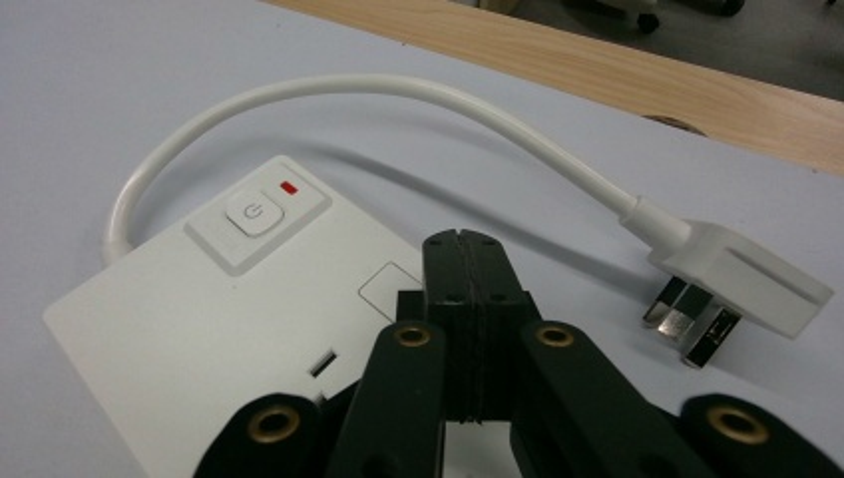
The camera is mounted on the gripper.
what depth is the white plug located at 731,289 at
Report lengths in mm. around 113 mm
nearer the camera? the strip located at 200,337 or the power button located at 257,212 the strip
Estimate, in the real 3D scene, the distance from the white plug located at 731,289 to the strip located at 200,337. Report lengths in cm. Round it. around 14 cm
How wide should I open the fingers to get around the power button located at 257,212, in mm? around 13 mm
